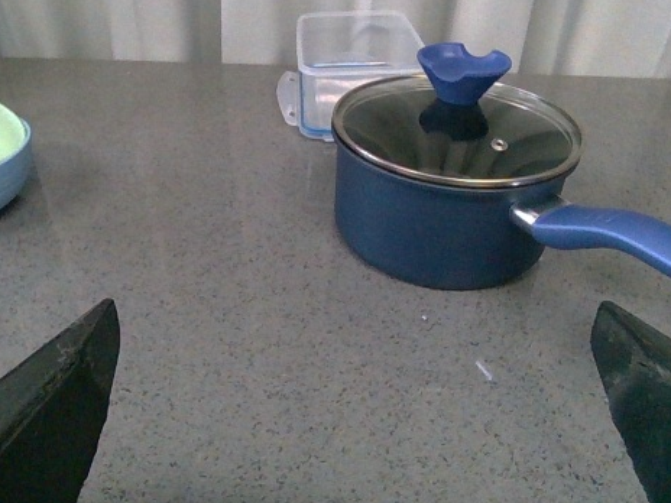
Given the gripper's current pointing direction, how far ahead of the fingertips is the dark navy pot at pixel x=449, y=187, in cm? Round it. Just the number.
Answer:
22
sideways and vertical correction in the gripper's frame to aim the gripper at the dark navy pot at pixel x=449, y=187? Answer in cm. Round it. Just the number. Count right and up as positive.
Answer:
+8, -10
